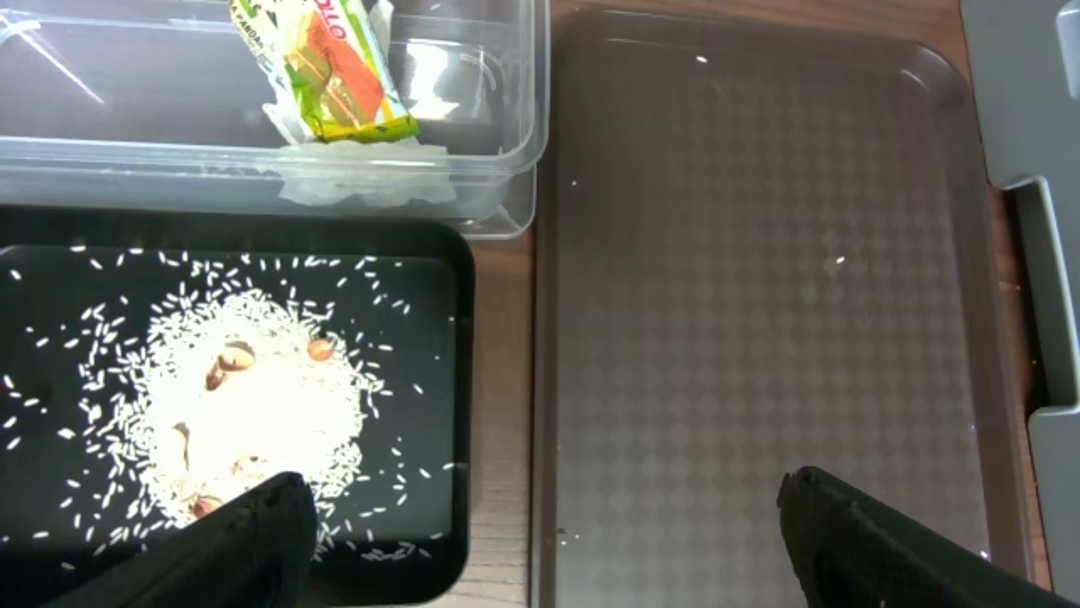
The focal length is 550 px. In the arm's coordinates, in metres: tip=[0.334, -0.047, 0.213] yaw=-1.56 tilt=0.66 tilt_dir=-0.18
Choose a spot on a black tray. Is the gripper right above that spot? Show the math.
Black tray: pixel (61, 286)
Going straight down, the gripper lands at: (484, 437)
Gap right in the image ~ -0.229 m
Gap up in the image ~ 0.078 m
Image right, in the arm's axes = (cos(yaw), sin(yaw)) = (cos(-1.56), sin(-1.56)) = (0.011, -1.000)
Image up, in the arm's axes = (-sin(yaw), cos(yaw)) = (1.000, 0.011)
Move = gap right * image right + gap up * image up = -0.229 * (0.011, -1.000) + 0.078 * (1.000, 0.011) = (0.075, 0.230) m
Target = tip + move = (0.334, -0.047) + (0.075, 0.230) = (0.409, 0.183) m
Distance to move = sqrt(0.075**2 + 0.230**2) = 0.242 m
Lined up (within 0.02 m)? 0.242 >= 0.02, so no
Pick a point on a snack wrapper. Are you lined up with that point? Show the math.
Snack wrapper: pixel (309, 36)
Going straight down, the gripper lands at: (484, 437)
Gap right in the image ~ -0.089 m
Gap up in the image ~ 0.183 m
Image right, in the arm's axes = (cos(yaw), sin(yaw)) = (cos(-1.56), sin(-1.56)) = (0.011, -1.000)
Image up, in the arm's axes = (-sin(yaw), cos(yaw)) = (1.000, 0.011)
Move = gap right * image right + gap up * image up = -0.089 * (0.011, -1.000) + 0.183 * (1.000, 0.011) = (0.182, 0.091) m
Target = tip + move = (0.334, -0.047) + (0.182, 0.091) = (0.516, 0.044) m
Distance to move = sqrt(0.182**2 + 0.091**2) = 0.203 m
Lined up (within 0.02 m)? 0.203 >= 0.02, so no
